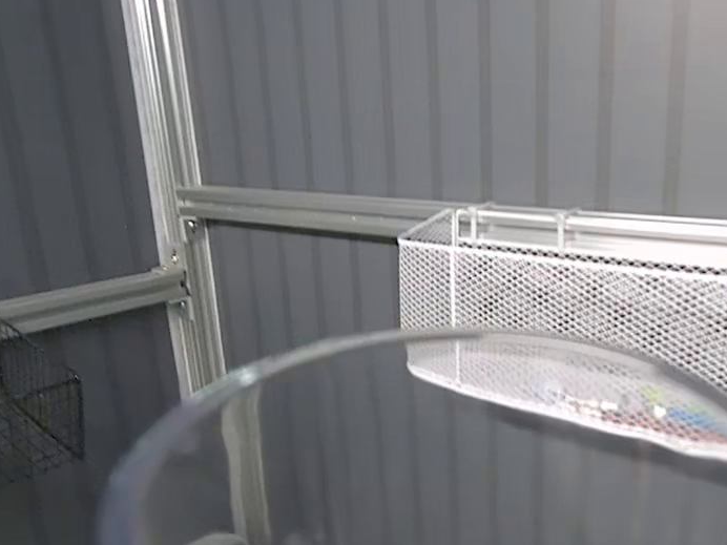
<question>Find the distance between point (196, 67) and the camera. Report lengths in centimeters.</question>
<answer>89.8 cm</answer>
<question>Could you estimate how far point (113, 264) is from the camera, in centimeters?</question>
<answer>89.6 cm</answer>
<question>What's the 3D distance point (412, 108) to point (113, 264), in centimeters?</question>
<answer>41.5 cm</answer>
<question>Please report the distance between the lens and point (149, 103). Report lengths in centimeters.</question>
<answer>91.0 cm</answer>
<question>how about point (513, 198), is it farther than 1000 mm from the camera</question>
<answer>Nope</answer>
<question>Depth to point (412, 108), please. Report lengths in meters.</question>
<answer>0.696 m</answer>
